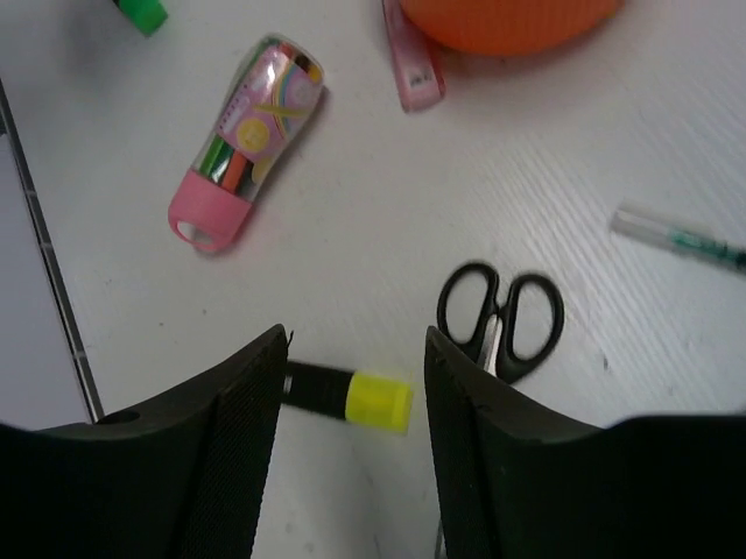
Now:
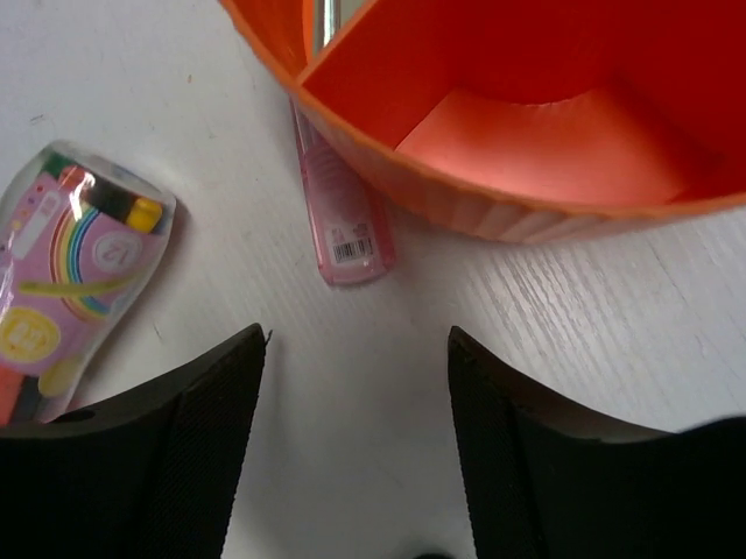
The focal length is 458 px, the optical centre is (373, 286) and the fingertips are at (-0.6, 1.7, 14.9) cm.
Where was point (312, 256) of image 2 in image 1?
[395, 97]
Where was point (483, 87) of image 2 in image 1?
out of view
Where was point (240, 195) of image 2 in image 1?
[355, 74]
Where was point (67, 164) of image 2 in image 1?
[280, 41]
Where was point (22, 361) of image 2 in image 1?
[249, 151]
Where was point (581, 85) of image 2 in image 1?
out of view
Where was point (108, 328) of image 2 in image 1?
[285, 144]
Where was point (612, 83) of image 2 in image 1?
out of view
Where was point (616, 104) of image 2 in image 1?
out of view
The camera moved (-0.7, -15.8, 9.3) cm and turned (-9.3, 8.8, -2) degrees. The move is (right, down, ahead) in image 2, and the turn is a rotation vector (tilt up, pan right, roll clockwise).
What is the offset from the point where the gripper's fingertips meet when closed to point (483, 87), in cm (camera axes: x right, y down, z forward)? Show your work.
Same point in image 1: out of view, so can't triangulate
Depth ≈ 14.0 cm
Right of the camera = (x - centre x) * depth / focal length = (483 - 373) * 14.0 / 458 = 3.4 cm
Down from the camera = (y - centre y) * depth / focal length = (87 - 286) * 14.0 / 458 = -6.1 cm
From the fingertips = (right, down, depth) - fingertips = (3.4, -6.1, 14.0) - (-0.6, 1.7, 14.9) = (4.0, -7.8, -0.9) cm
Would the fingertips close on that exact spot? no
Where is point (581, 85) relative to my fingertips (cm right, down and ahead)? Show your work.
Same point in image 1: out of view, so can't triangulate
Depth ≈ 13.4 cm
Right of the camera ≈ 6.2 cm
Down from the camera ≈ -6.0 cm
From the fingertips = (right, down, depth) - fingertips = (6.2, -6.0, 13.4) - (-0.6, 1.7, 14.9) = (6.8, -7.7, -1.5) cm
Would the fingertips close on that exact spot? no
